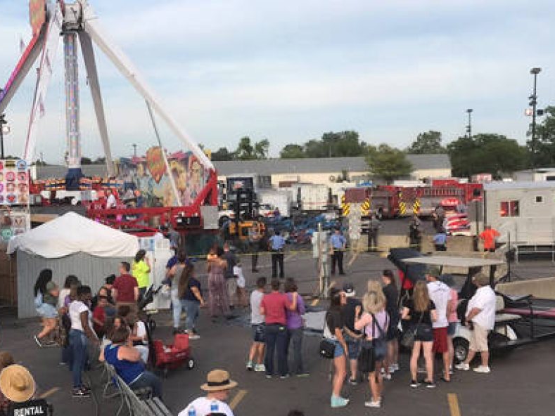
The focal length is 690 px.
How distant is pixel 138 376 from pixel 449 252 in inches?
545

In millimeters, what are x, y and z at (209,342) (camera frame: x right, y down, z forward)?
(-1286, 2565, 13140)

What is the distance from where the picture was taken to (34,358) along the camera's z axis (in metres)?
12.3

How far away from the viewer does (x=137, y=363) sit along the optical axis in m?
7.92

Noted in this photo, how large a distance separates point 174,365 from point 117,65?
88.3 feet

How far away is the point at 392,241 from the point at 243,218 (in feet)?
26.3

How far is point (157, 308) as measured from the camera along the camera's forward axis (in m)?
16.7

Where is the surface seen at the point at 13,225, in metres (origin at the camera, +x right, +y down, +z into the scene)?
(-7.87, 0.54, 20.54)

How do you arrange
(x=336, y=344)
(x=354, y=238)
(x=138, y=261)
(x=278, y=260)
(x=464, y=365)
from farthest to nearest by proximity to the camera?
1. (x=354, y=238)
2. (x=278, y=260)
3. (x=138, y=261)
4. (x=464, y=365)
5. (x=336, y=344)

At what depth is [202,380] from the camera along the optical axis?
10.5 meters

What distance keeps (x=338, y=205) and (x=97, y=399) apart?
44.1 meters

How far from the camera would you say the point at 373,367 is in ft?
28.9

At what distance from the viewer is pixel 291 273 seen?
73.9 ft

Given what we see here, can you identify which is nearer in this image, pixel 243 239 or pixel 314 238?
pixel 314 238

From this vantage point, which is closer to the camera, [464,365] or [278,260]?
[464,365]

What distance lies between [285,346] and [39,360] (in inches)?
186

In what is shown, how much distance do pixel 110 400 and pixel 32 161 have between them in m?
26.2

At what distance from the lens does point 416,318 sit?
965 centimetres

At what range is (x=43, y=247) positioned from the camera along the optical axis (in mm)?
15824

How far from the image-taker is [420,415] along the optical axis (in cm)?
864

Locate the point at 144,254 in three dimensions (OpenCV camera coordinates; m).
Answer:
(-2.88, 1.01, 14.93)

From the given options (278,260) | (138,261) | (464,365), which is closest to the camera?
(464,365)

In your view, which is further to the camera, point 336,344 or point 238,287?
point 238,287
